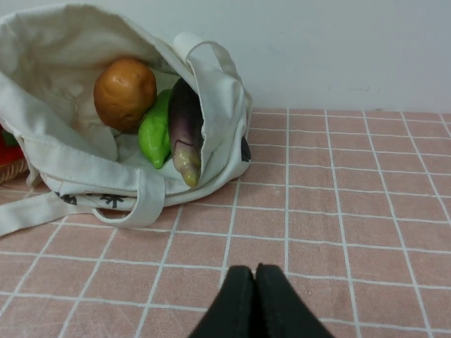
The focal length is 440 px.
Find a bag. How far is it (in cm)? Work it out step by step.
Pixel: (45, 51)
Edges: (1, 123), (251, 103)
Apparent span = √((251 − 1)² + (123 − 103)²) = 251 px
Physical span ≈ 22.0 cm
Depth = focal length × physical span / apparent span = 440 × 22.0 / 251 = 38.6 cm
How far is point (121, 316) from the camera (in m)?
0.299
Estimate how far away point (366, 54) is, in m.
0.542
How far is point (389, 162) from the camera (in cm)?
47.9
